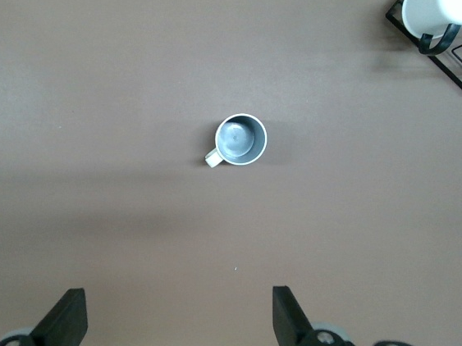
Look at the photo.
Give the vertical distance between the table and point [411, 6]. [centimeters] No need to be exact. 7
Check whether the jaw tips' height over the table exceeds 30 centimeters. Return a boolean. true
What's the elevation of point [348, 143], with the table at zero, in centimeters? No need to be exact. 0
